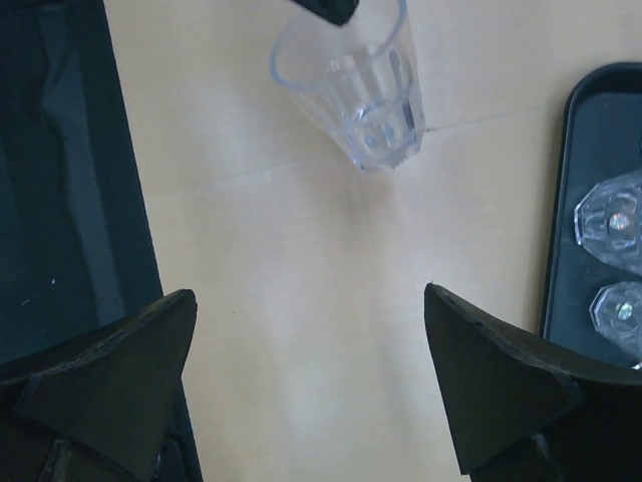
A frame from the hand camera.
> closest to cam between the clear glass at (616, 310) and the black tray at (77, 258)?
the clear glass
